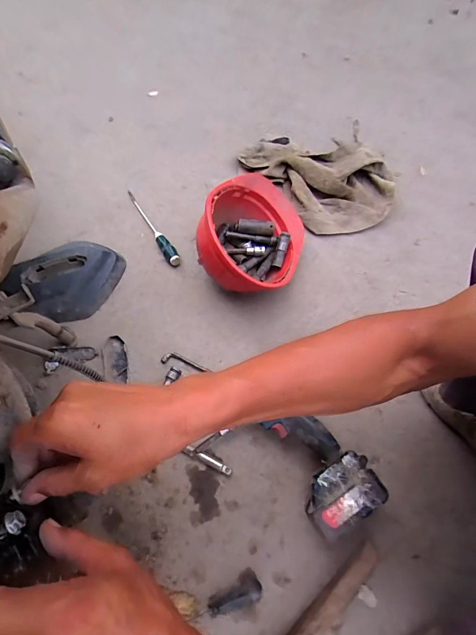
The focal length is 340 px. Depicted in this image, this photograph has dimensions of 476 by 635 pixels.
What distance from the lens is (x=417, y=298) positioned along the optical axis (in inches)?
28.64

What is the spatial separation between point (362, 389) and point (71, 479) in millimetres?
255

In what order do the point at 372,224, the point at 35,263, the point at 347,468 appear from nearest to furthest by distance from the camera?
the point at 347,468 → the point at 35,263 → the point at 372,224

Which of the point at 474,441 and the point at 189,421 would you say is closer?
the point at 189,421

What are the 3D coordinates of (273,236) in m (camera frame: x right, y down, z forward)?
(0.079, -0.180, 0.741)

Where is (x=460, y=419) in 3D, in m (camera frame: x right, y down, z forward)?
(0.374, 0.171, 0.564)

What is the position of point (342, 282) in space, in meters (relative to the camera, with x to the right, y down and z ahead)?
(0.237, -0.079, 0.762)

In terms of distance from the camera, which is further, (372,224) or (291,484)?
(372,224)

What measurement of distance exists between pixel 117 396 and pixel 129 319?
45.2cm

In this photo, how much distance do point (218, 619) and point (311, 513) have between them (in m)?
0.20

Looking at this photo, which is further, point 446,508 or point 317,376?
point 446,508

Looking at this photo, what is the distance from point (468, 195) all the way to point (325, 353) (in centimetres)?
87.2

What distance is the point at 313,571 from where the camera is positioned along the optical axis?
0.50 meters

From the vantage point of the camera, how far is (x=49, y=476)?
10.05 inches

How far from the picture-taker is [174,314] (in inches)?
28.10

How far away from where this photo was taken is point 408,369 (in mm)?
323

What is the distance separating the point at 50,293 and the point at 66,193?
37.0cm

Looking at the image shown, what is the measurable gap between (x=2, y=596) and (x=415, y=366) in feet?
1.15

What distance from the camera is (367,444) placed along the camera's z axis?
580 mm

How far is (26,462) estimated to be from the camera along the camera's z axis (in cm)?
26.4

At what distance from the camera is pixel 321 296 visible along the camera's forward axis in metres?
0.74

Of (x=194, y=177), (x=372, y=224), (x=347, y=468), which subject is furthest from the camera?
(x=194, y=177)

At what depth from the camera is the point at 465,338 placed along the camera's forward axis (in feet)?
0.94
